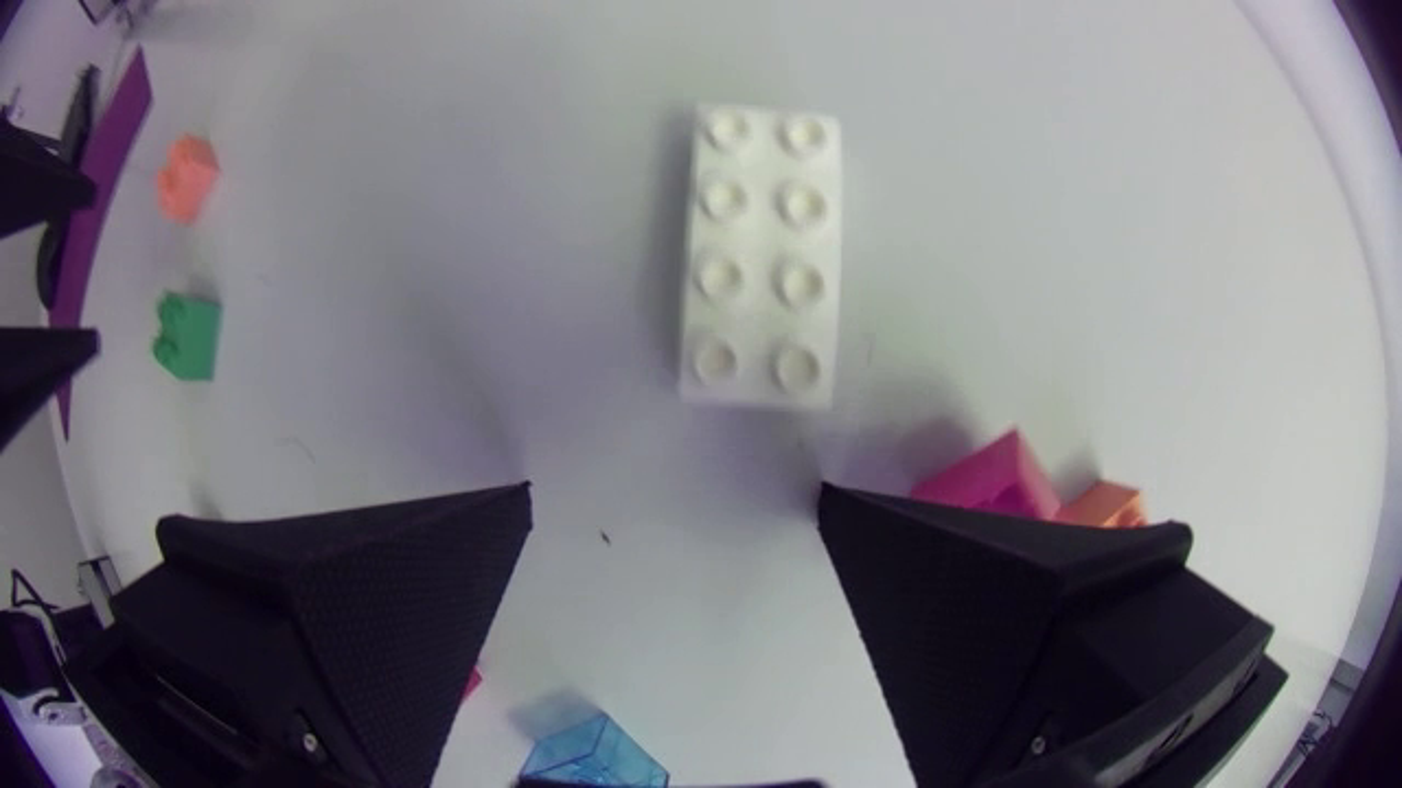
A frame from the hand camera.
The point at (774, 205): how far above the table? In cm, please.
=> 1.9
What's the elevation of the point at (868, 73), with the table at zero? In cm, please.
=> 0.0
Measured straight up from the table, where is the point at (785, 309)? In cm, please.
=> 1.9
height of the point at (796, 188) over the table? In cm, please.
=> 2.1
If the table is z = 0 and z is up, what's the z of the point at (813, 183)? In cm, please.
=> 1.9
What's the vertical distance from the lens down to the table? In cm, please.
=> 11.2
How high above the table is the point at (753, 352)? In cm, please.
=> 1.9
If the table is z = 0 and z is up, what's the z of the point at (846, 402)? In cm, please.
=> 0.0
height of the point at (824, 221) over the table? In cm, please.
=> 2.0
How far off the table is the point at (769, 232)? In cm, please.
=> 1.9
